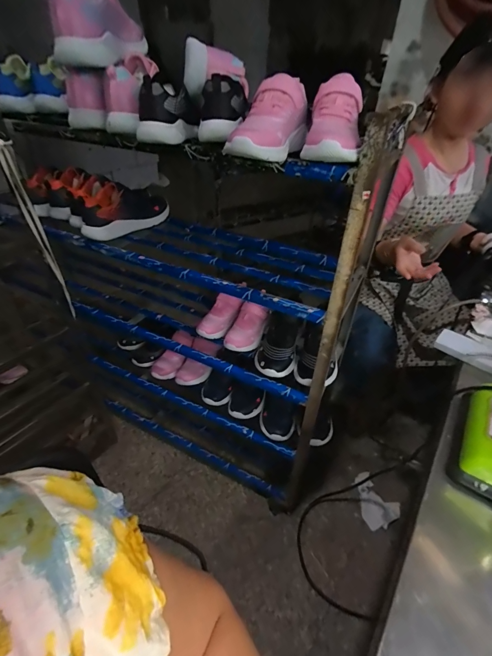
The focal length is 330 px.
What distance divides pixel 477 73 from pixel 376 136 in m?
0.611

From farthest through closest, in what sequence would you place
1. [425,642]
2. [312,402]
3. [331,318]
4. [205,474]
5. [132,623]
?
[205,474] → [312,402] → [331,318] → [425,642] → [132,623]

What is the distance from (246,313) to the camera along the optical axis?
34.28 inches

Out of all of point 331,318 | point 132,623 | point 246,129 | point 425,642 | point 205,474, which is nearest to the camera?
point 132,623

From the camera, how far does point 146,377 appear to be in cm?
111.4

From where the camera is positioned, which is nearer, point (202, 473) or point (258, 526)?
point (258, 526)

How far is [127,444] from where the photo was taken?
125.0 cm

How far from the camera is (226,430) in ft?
3.967

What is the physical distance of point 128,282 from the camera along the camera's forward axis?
117.8 cm

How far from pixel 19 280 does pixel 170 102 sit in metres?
0.846

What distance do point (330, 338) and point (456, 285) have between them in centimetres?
116.8

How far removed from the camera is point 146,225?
0.894 metres

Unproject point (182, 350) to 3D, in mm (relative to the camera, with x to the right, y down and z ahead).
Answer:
(-172, 61, 875)

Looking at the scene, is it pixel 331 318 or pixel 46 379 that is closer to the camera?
pixel 331 318

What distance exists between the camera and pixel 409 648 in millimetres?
318

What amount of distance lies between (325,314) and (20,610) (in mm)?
534

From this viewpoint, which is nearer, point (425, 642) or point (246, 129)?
point (425, 642)

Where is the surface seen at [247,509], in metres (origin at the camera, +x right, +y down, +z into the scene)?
(0.005, 0.608, 1.093)

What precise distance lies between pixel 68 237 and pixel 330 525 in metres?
1.170

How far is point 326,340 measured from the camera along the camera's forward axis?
0.619 m

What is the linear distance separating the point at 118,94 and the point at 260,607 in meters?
1.240

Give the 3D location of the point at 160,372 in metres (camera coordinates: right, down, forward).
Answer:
(-0.281, 0.146, 1.067)

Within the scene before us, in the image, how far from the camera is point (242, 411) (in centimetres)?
96.6
